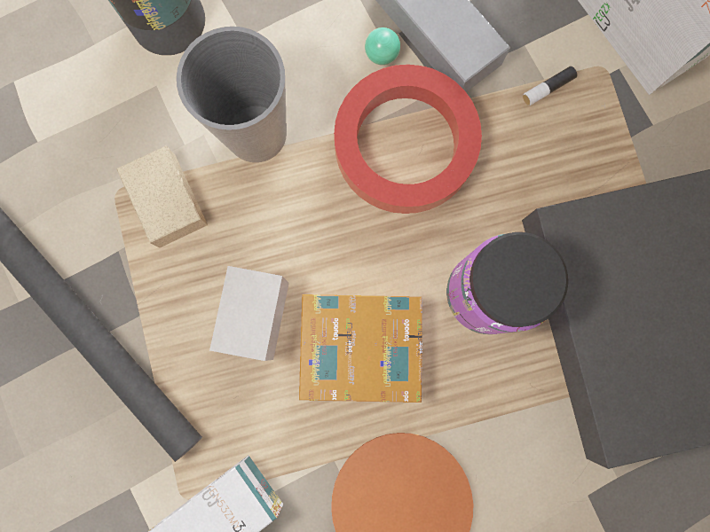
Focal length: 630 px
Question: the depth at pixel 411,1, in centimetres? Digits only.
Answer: 47.3

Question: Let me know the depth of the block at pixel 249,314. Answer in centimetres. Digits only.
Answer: 42.7

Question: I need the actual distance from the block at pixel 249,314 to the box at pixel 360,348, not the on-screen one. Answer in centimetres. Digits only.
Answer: 8.1

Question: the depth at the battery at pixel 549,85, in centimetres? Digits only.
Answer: 48.5

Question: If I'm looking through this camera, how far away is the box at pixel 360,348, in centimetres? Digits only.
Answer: 44.1

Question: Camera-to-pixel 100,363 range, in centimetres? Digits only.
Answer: 44.2

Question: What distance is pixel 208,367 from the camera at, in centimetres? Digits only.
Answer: 46.7

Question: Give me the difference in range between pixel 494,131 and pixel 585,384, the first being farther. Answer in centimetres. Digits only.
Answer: 6.6

